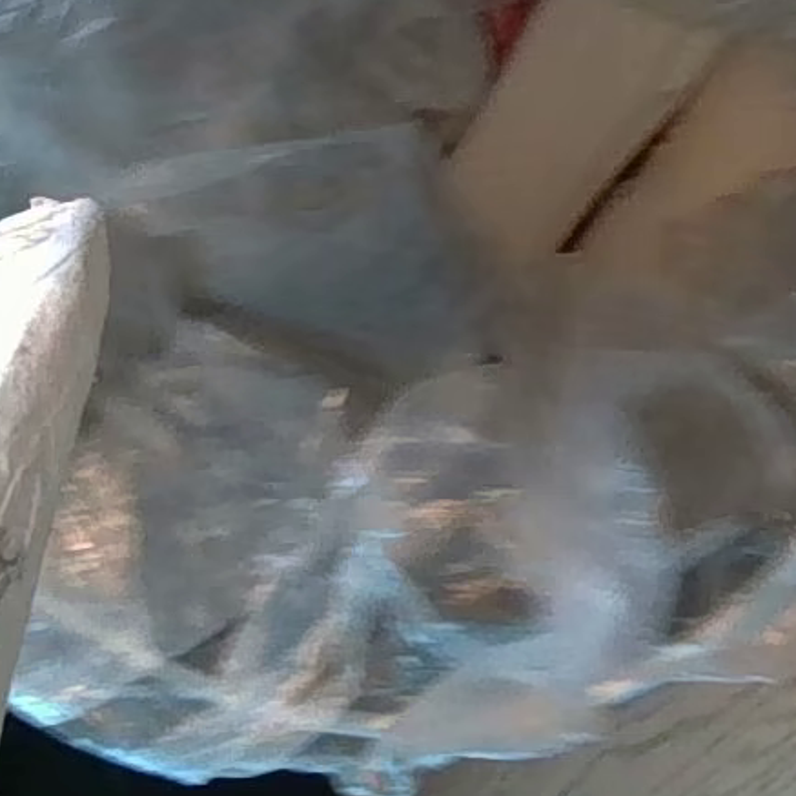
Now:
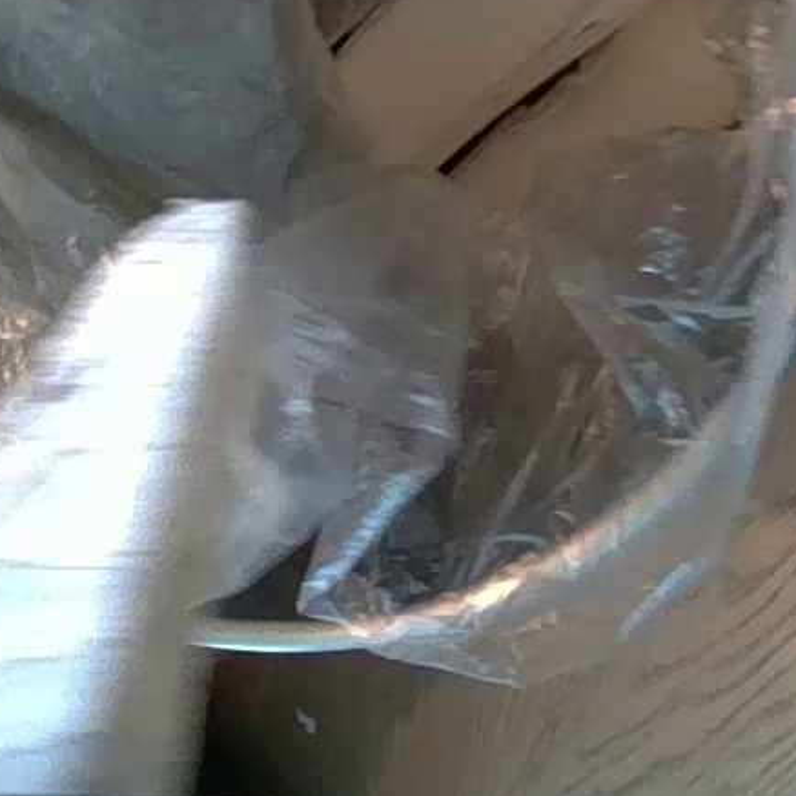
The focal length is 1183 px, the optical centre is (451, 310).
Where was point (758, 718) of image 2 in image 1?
[785, 689]
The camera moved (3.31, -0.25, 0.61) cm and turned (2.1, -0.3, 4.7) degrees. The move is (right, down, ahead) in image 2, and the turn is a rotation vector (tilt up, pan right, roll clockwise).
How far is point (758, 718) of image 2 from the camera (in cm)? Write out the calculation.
Same point in image 1: (785, 689)
Lens distortion: small
Corrected for the turn = (785, 689) rotated by (-2.1, 0.3, -4.7) degrees = (828, 709)
Disparity in x = 828 - 758 = 70 px
Pixels from centre = 828 - 451 = 377 px
Depth = (focal length * move right - pixels from centre * move ahead) / disparity = (1183 * 3.31 - 377 * 0.61) / 70 = (3915.73 - 229.97) / 70 = 3685.76 / 70 = 52.7 cm
